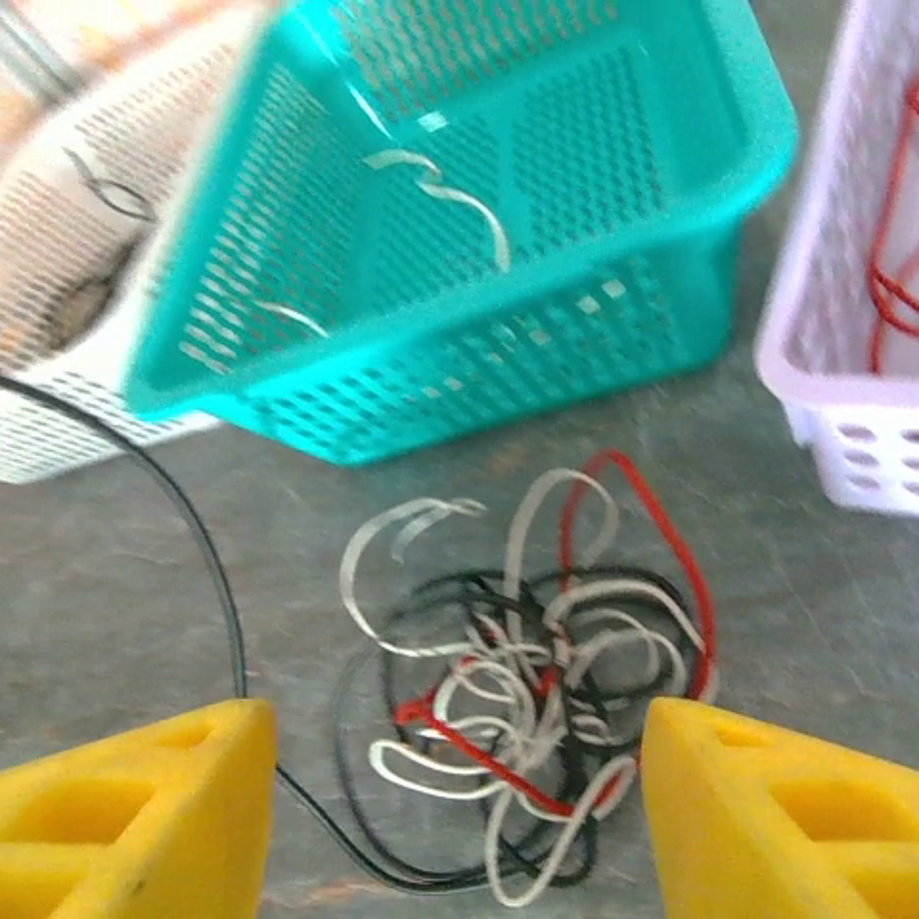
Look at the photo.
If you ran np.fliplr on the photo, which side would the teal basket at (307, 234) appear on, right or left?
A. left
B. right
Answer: B
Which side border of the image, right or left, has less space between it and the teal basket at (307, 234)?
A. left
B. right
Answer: A
